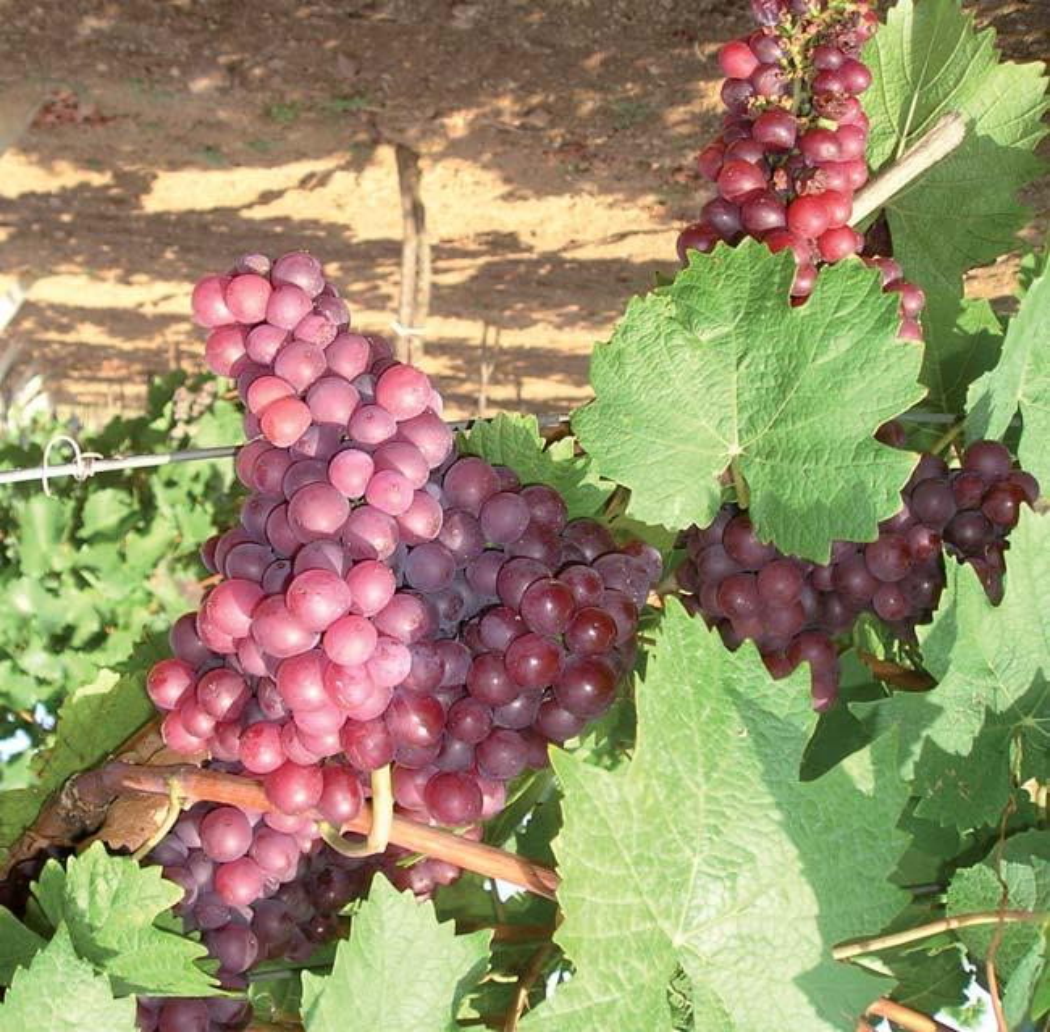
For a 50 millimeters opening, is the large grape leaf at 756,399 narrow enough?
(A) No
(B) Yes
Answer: A
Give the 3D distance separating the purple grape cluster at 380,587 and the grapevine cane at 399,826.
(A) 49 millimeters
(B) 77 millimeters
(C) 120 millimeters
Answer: B
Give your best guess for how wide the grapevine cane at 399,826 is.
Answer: 9 millimeters
